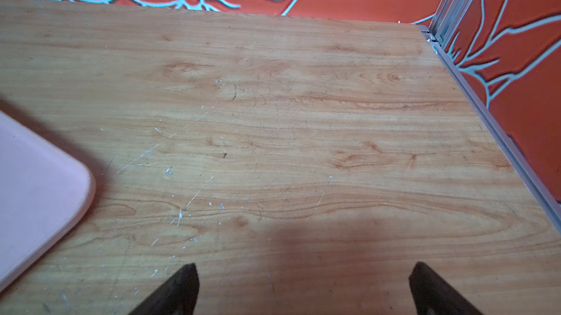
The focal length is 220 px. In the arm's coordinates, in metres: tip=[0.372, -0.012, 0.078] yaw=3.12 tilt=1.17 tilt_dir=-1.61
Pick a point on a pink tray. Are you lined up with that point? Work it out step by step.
Pink tray: at (45, 185)
Going straight down, the gripper lands at: (300, 300)
Error right in the picture ≈ -0.198 m
Error up in the picture ≈ 0.064 m
Picture right, in the arm's axes = (cos(yaw), sin(yaw)) = (cos(3.12), sin(3.12)) = (-1.000, 0.022)
Picture up, in the arm's axes = (-sin(yaw), cos(yaw)) = (-0.022, -1.000)
Move = error right × picture right + error up × picture up = -0.198 × (-1.000, 0.022) + 0.064 × (-0.022, -1.000) = (0.197, -0.068) m
New position = tip + move = (0.372, -0.012) + (0.197, -0.068) = (0.569, -0.080) m
Distance to move = √(0.197² + (-0.068)²) = 0.208 m
Lined up (within 0.02 m)? 0.208 ≥ 0.02, so no
